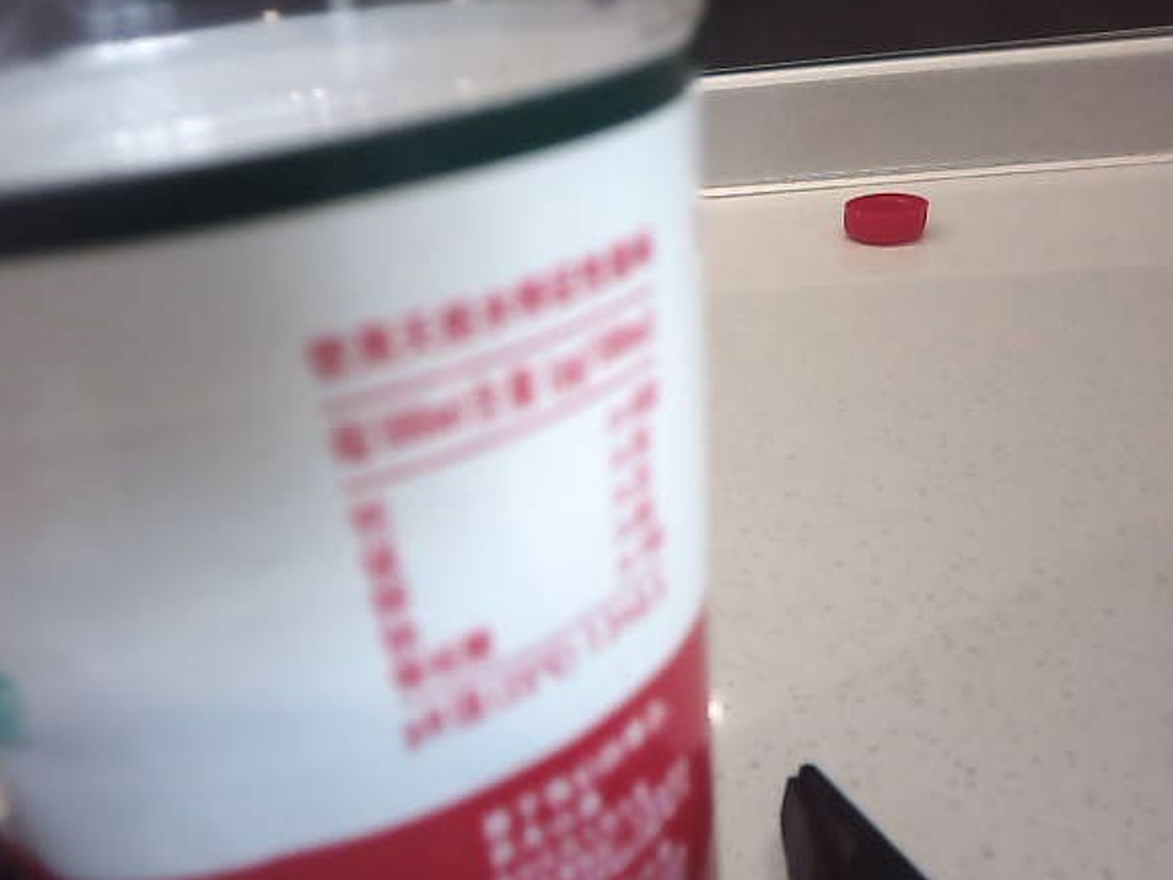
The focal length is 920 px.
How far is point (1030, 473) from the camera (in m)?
0.236
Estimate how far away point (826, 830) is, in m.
0.090
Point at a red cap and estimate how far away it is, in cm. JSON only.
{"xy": [885, 216], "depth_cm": 38.6}
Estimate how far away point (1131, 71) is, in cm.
42.9
